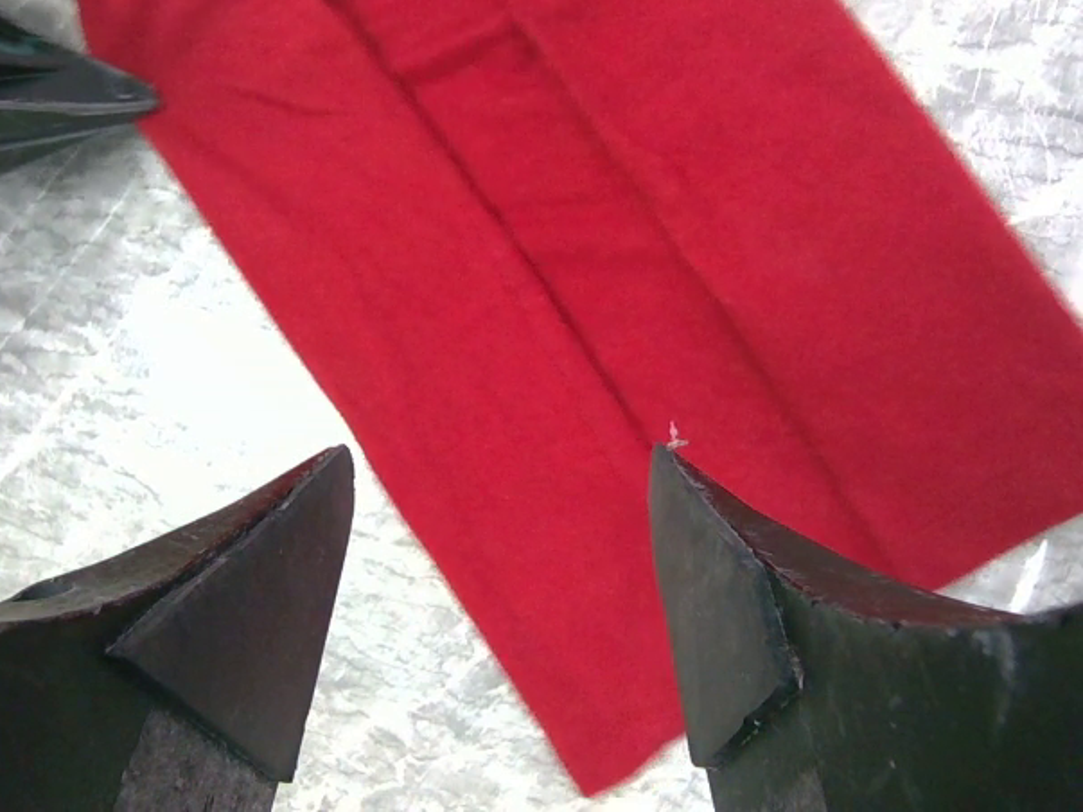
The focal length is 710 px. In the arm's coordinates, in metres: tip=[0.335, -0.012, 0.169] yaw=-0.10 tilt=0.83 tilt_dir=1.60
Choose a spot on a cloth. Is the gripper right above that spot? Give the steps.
Cloth: pixel (563, 205)
Spot straight below the gripper: (565, 400)
Gap right in the picture ≈ -0.001 m
Gap up in the picture ≈ 0.081 m
Picture right, in the arm's axes = (cos(yaw), sin(yaw)) = (cos(-0.10), sin(-0.10)) = (0.995, -0.100)
Picture up, in the arm's axes = (-sin(yaw), cos(yaw)) = (0.100, 0.995)
Move = gap right × picture right + gap up × picture up = -0.001 × (0.995, -0.100) + 0.081 × (0.100, 0.995) = (0.007, 0.081) m
Goal = tip + move = (0.335, -0.012) + (0.007, 0.081) = (0.342, 0.069) m
Length of the move = √(0.007² + 0.081²) = 0.081 m
Lined up (within 0.02 m)? 0.081 ≥ 0.02, so no
